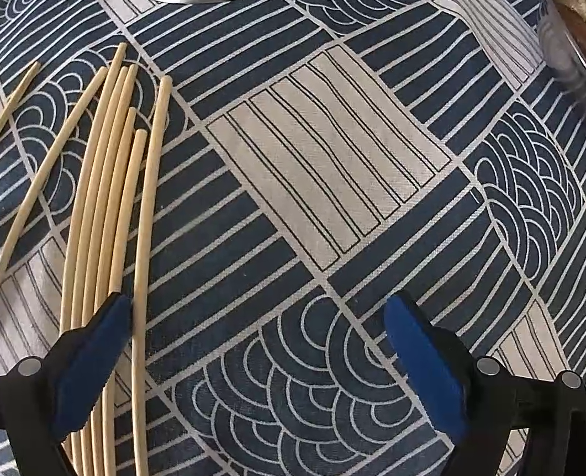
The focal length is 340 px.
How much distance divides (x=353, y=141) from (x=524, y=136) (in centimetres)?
9.8

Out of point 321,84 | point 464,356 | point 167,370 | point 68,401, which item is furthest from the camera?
point 321,84

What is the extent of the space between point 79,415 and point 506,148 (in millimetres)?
190

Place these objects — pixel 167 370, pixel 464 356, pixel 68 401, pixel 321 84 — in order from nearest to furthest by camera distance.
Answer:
pixel 68 401
pixel 464 356
pixel 167 370
pixel 321 84

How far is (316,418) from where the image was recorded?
0.114 meters

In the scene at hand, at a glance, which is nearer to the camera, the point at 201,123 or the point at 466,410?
the point at 466,410

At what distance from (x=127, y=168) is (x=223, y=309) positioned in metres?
0.065

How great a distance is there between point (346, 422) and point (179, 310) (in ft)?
0.247

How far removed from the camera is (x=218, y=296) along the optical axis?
0.117m

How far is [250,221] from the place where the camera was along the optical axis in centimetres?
12.1

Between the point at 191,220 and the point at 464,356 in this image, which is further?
the point at 191,220

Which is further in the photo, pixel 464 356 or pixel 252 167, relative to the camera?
pixel 252 167

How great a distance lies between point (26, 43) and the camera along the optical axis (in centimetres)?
12.1

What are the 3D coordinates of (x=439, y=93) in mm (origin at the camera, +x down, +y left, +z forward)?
(-65, -70, 137)

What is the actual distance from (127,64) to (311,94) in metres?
0.084

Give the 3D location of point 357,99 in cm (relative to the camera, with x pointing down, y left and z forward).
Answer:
(-5.7, -2.8, 13.2)

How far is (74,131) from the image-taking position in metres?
0.119

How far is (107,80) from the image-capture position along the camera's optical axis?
0.395 feet

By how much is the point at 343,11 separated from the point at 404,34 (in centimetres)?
3.2

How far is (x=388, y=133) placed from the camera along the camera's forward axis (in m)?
0.131

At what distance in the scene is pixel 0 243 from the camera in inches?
4.29

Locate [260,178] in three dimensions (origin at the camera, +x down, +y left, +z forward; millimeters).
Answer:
(-22, 12, 124)

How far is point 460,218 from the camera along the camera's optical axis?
0.425ft
